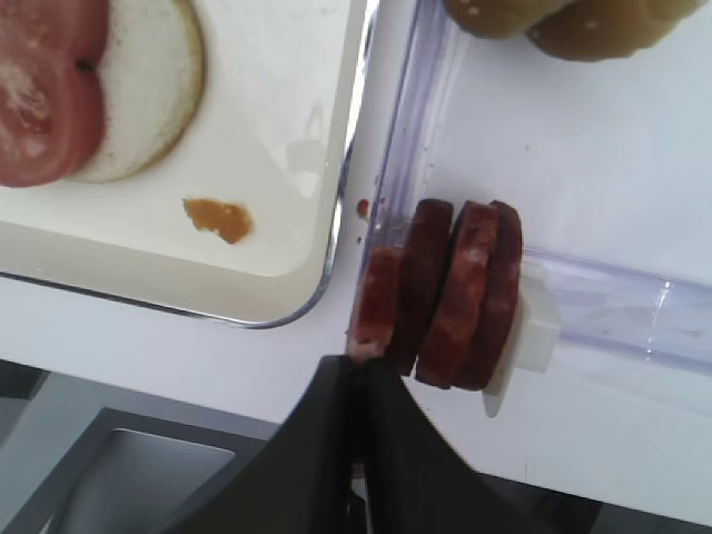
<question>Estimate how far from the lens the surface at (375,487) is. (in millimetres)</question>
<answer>91</answer>
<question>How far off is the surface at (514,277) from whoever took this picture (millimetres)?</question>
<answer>153</answer>
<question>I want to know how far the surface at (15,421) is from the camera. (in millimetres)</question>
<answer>458</answer>
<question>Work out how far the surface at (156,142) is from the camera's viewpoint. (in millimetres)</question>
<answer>189</answer>
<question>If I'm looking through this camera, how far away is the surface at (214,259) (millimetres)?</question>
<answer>216</answer>
